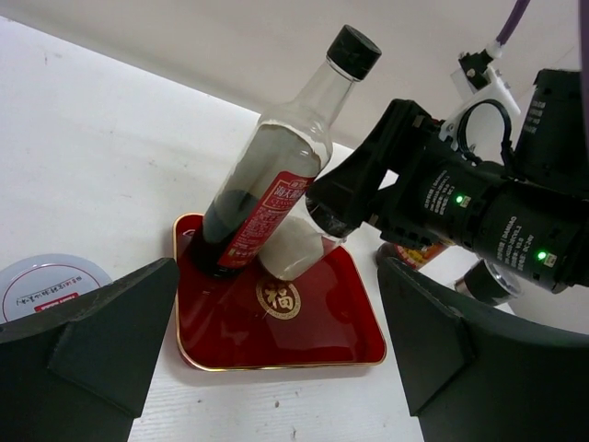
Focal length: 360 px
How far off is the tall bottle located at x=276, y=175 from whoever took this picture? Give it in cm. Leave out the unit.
27.2

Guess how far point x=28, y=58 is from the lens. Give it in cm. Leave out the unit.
42.5

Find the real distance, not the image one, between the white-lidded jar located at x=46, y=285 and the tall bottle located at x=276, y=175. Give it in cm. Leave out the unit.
16.2

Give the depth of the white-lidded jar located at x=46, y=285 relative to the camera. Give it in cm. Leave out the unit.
18.6

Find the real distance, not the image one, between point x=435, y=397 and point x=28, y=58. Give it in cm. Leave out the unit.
54.2

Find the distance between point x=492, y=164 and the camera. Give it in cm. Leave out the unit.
24.8

